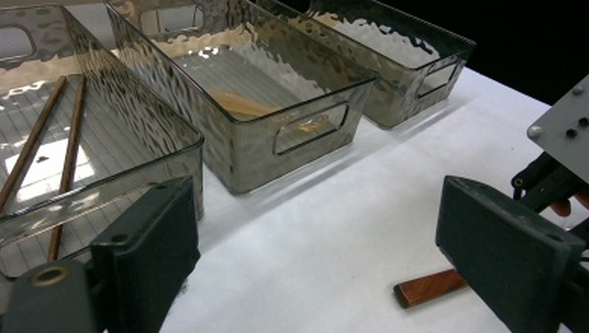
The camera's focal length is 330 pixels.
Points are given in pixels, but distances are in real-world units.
line length the point at (389, 111) to the point at (241, 143) ... 0.198 m.
less depth (the point at (202, 64) vs the point at (156, 136)) ... The point at (156, 136).
the point at (389, 111) vs the point at (132, 280) closest ... The point at (132, 280).
the point at (480, 132) depth ... 0.405 m.
camera depth of the point at (241, 143) ... 0.234 m.
real distance the point at (156, 136) to the point at (553, 196) ... 0.286 m.
